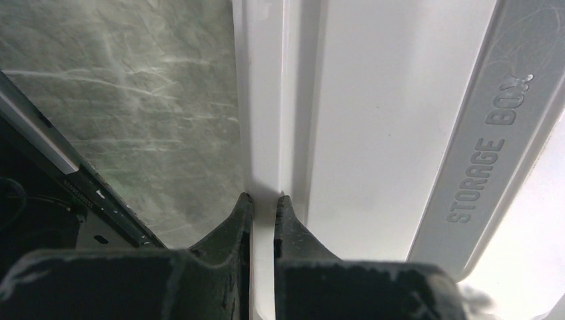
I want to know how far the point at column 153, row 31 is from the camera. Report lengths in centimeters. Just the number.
15.5

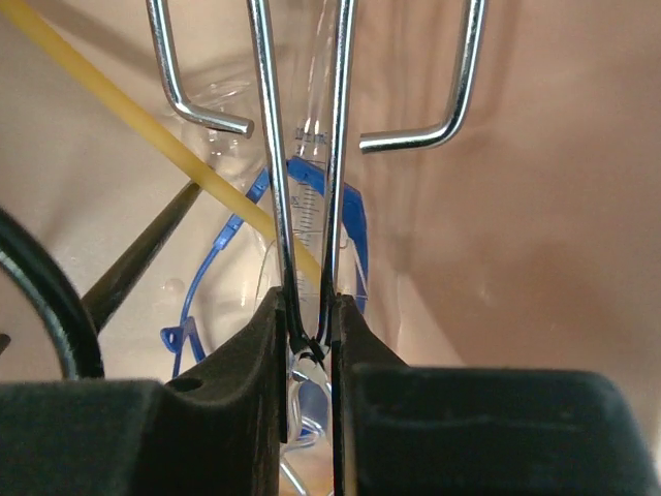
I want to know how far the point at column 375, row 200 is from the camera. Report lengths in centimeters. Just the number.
17.8

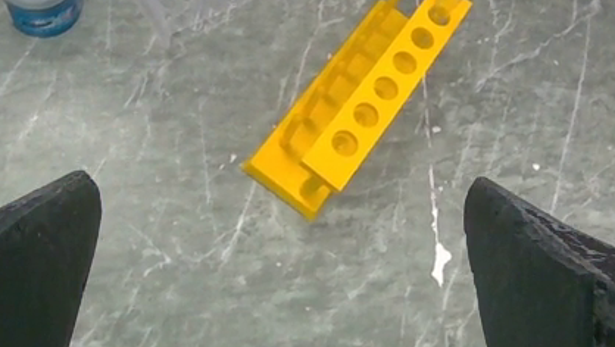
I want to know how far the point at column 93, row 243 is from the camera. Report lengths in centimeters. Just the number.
14.6

